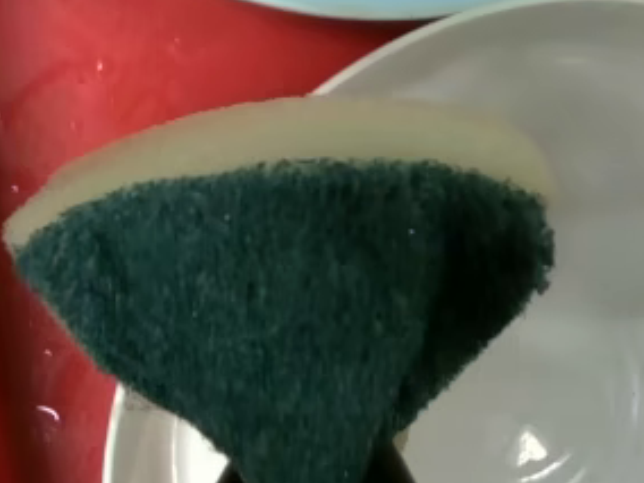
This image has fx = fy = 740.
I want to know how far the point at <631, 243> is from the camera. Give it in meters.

0.17 m

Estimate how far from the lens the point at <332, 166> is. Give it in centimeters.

7 cm

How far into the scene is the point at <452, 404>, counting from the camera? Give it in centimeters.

16 cm

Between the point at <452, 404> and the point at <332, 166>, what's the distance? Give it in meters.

0.11 m

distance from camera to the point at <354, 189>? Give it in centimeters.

7 cm

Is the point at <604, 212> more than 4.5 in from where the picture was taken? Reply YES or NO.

YES

